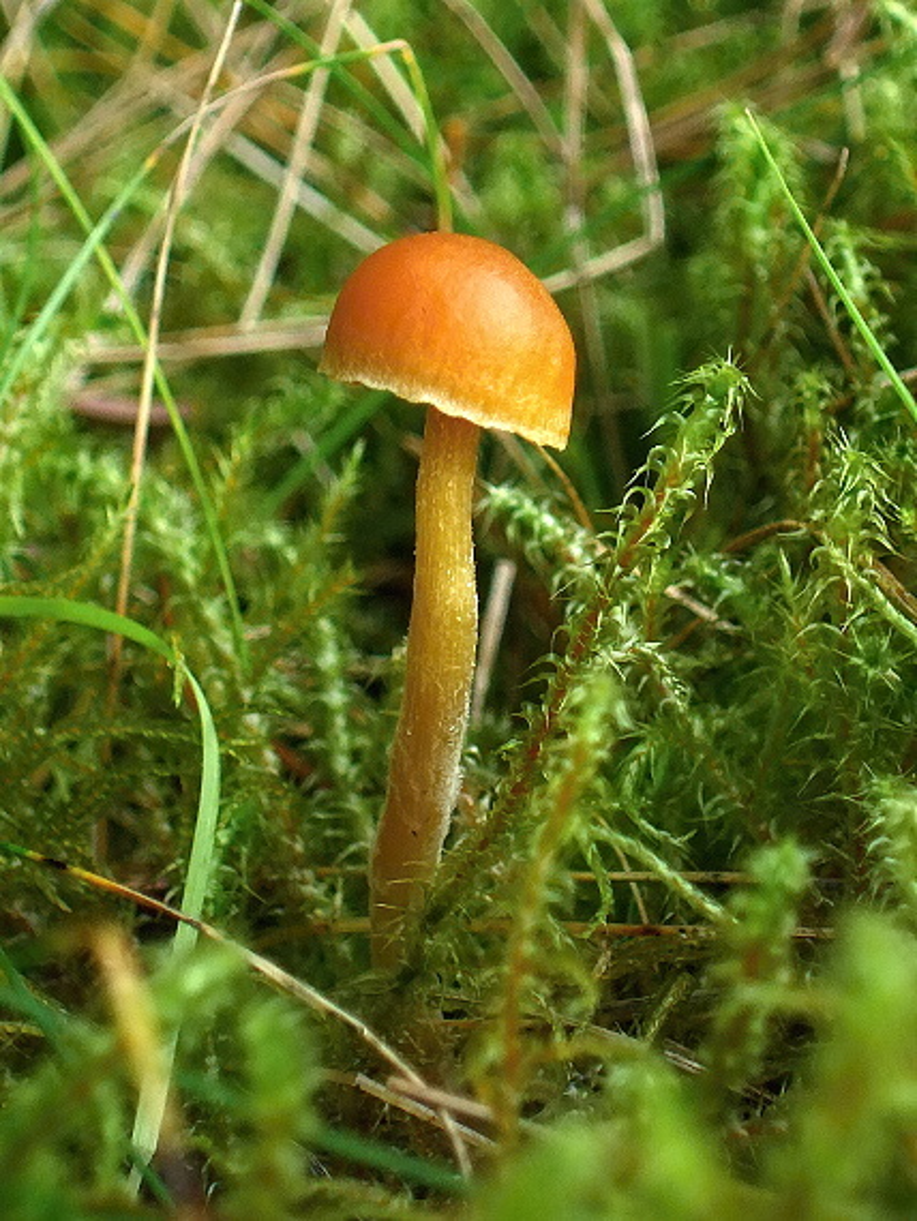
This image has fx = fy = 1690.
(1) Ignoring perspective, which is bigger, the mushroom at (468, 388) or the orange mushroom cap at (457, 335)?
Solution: mushroom
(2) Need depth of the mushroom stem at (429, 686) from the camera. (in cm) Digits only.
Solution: 11.3
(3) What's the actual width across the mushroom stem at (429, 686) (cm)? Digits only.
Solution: 0.4
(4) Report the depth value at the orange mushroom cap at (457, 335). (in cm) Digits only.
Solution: 10.1
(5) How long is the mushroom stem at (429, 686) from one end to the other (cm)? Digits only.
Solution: 3.7
